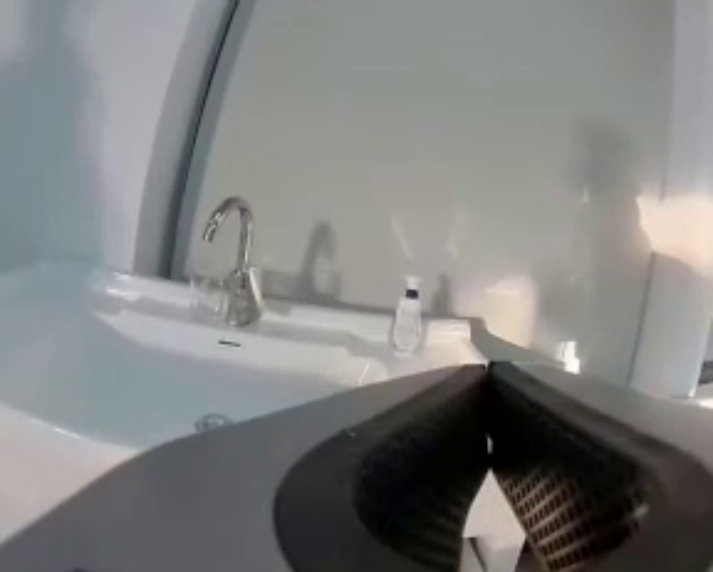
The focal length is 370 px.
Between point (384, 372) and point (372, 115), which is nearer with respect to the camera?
point (384, 372)

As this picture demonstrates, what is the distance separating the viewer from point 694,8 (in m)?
0.765

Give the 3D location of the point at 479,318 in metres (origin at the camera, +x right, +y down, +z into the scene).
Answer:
(0.350, 0.104, 1.069)

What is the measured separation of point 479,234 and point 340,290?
41.5 centimetres

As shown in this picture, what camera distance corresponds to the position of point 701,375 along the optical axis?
1.331 m

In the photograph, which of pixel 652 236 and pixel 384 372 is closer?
pixel 384 372

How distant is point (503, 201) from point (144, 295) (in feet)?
3.041

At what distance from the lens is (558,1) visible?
2.790 feet

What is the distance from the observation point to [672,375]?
103.7 cm

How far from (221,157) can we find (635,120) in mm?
1325

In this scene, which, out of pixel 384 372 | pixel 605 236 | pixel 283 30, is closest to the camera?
pixel 384 372

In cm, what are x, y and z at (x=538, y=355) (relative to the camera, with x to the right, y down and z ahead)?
(55.8, 24.3, 110.5)

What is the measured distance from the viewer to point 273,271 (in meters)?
1.011

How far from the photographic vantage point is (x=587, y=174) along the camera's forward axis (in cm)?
98.7

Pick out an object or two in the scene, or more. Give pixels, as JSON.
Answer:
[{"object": "sink", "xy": [117, 355]}]

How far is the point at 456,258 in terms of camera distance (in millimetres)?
1027

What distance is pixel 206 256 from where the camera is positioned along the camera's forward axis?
39.28 inches

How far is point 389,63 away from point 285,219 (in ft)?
1.644
